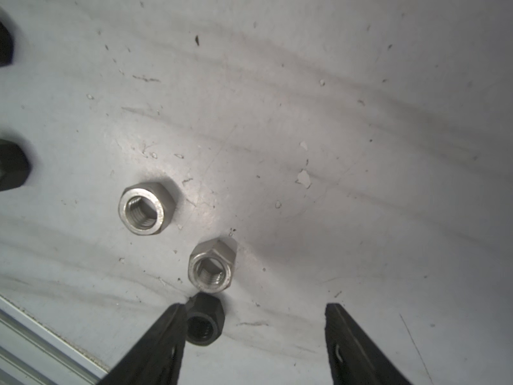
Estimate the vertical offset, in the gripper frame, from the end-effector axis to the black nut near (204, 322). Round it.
3cm down.
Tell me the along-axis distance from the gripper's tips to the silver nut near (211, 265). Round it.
3cm.
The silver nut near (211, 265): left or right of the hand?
Left.
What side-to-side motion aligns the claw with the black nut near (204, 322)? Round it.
3cm to the left.
